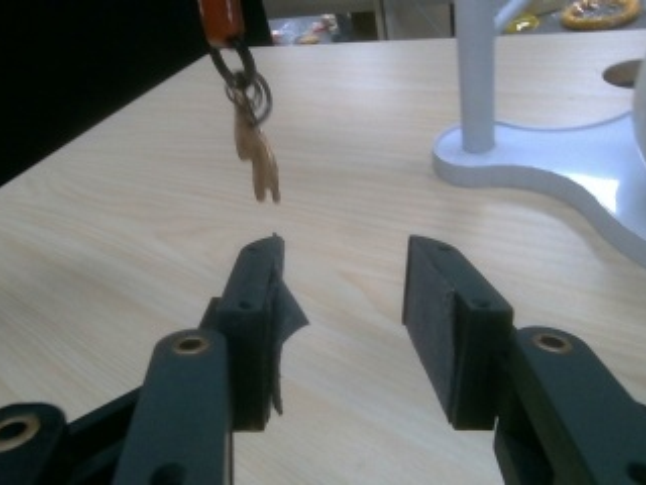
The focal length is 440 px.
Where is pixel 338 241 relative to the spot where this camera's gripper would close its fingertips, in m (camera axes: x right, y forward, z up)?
(0.005, 0.160, 0.007)

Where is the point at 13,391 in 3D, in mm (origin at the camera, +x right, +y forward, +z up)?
(-179, 244, -86)

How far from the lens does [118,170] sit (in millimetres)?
429

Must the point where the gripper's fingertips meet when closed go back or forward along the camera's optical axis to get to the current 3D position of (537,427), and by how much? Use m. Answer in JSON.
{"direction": "back", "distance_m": 0.053}

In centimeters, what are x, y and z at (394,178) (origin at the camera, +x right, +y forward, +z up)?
(4.9, 30.7, 4.4)

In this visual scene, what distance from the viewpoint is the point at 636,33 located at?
37.8cm

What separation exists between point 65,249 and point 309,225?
0.207 meters

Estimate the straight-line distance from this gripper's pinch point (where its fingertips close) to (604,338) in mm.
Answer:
139

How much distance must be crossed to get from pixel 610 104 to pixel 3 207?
542 millimetres

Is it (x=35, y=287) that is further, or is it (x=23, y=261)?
(x=23, y=261)

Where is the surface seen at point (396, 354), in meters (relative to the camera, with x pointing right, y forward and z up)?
(0.034, 0.204, -0.052)

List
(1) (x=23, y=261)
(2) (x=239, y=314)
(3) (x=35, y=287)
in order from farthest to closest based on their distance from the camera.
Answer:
(1) (x=23, y=261) → (3) (x=35, y=287) → (2) (x=239, y=314)

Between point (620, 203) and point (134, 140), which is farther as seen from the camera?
point (134, 140)

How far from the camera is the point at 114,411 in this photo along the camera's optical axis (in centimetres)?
6.5

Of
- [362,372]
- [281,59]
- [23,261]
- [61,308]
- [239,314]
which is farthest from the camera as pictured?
[281,59]

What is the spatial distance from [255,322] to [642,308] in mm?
190

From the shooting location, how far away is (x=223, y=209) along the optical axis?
332 millimetres

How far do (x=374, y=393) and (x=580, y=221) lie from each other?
5.66 inches

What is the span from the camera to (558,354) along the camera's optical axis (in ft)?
0.220

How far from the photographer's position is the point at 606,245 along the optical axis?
0.725 ft

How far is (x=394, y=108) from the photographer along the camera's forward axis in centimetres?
38.5

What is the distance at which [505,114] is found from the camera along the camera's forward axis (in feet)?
1.095

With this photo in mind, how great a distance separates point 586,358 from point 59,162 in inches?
21.44

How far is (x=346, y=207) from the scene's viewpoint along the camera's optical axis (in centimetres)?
29.6

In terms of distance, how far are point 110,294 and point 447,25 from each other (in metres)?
2.217

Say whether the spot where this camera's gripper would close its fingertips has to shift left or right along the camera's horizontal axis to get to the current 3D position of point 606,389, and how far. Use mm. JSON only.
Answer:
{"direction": "right", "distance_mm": 34}
